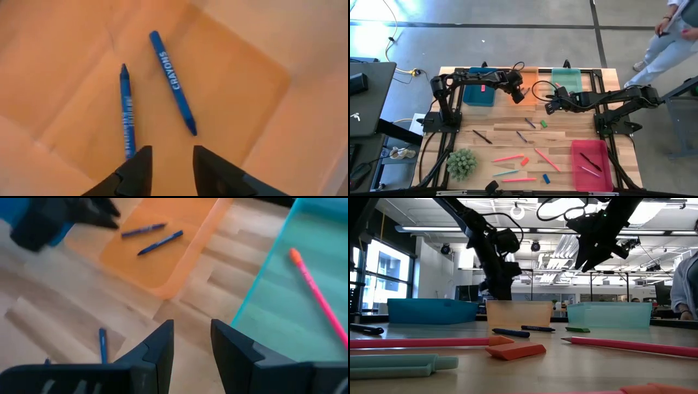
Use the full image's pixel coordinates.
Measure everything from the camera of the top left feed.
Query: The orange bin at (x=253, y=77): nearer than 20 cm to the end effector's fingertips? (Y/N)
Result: Y
